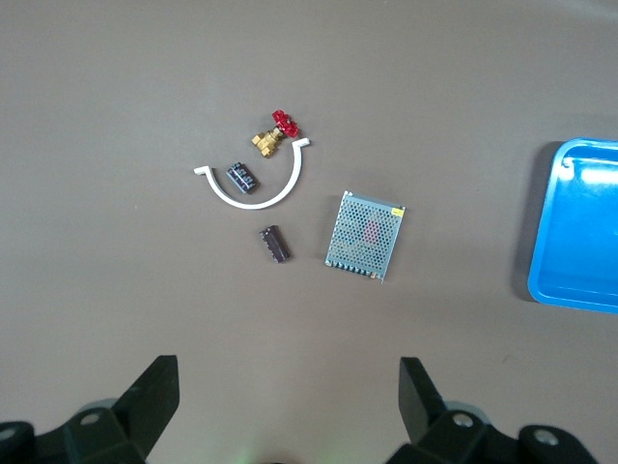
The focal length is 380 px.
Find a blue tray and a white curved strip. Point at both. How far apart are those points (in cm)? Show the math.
Blue tray: at (574, 270), depth ≈ 61.7 cm
White curved strip: at (303, 142), depth ≈ 60.8 cm
Difference in the image plane ≈ 49.5 cm
Depth difference = 61.7 − 60.8 = 0.9 cm
Distance = √(difference in the image plane² + depth difference²) = √(49.5² + 0.9²) = 49.5 cm
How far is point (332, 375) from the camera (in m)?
0.68
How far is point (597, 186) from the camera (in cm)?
59.8
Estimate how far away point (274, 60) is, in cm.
61.8
